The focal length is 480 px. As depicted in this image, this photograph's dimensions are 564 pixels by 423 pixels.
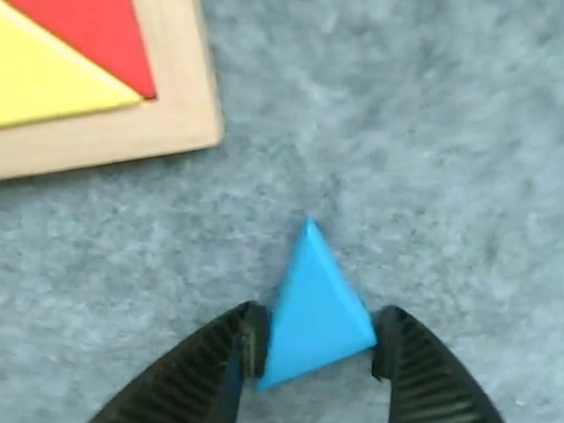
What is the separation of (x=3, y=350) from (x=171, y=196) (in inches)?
2.48

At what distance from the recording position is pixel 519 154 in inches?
3.81

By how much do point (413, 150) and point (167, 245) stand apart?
0.188 ft

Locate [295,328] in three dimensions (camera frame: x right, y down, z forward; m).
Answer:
(0.003, 0.027, 0.107)

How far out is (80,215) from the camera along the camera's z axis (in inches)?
4.14

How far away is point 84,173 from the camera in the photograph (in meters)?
0.101

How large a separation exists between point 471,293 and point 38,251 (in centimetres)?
10.0

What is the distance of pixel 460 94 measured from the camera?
0.301 feet

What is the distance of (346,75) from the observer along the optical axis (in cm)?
9.1

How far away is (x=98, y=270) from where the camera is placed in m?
0.111

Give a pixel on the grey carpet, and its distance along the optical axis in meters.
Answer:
[456, 129], 0.095 meters

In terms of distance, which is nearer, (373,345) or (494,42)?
(494,42)

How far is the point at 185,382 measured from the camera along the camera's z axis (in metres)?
0.092

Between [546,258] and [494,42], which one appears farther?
[546,258]

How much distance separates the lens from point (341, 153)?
9.8 cm

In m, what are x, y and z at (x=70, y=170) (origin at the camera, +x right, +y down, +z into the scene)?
(-0.044, -0.008, 0.101)

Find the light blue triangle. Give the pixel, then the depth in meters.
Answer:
(313,301), 0.105 meters

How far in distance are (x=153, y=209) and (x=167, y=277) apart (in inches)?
0.69
